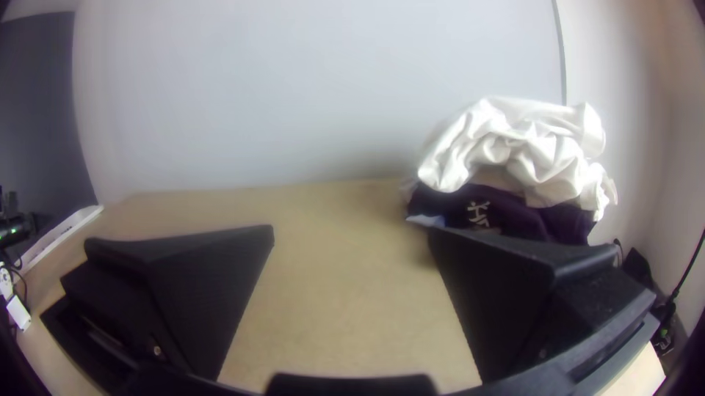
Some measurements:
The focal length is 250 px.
Need to know the nearer one: the surface at <422, 219> or the surface at <266, 325>. Answer in a sentence.

Between the surface at <422, 219> and the surface at <266, 325>, the one closer to the camera is the surface at <266, 325>.

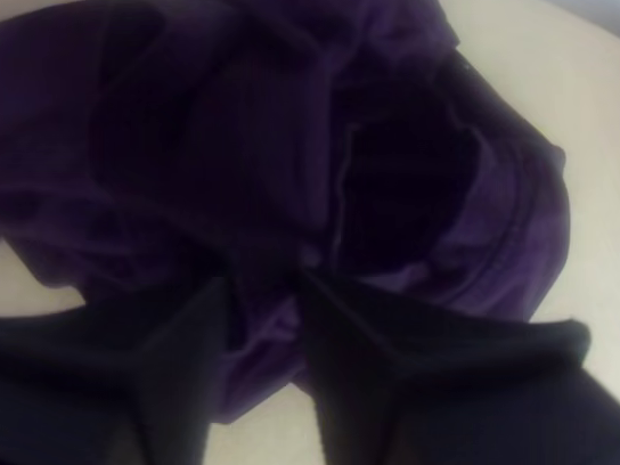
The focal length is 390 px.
Need to know the nearer one: the surface at <572, 258> or the surface at <480, 19>. Answer in a sentence.

Between the surface at <572, 258> and the surface at <480, 19>, the one closer to the camera is the surface at <572, 258>.

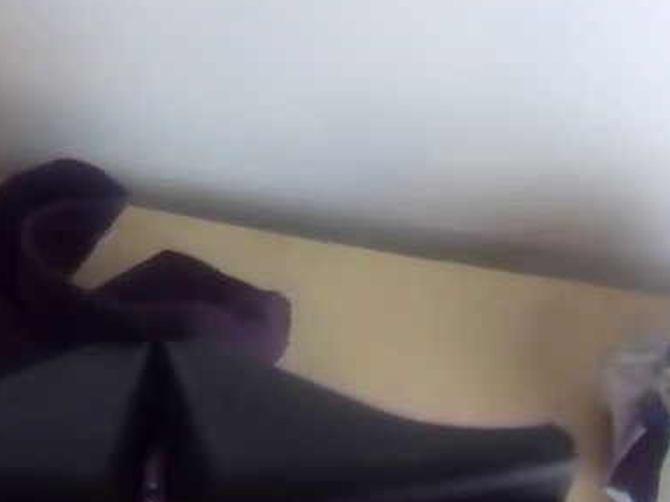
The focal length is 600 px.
Need to know the nearer one: the surface at <428, 21> or the surface at <334, 204>. Answer in a sentence.

Between the surface at <428, 21> and the surface at <334, 204>, the one closer to the camera is the surface at <428, 21>.

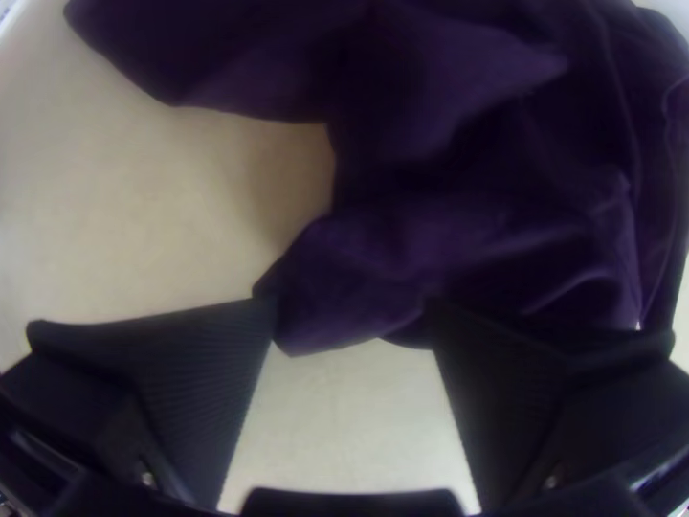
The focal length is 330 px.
Need to know the nearer one: the surface at <366, 411> or the surface at <483, 275>. Answer in a sentence.

Between the surface at <366, 411> and the surface at <483, 275>, the one closer to the camera is the surface at <483, 275>.

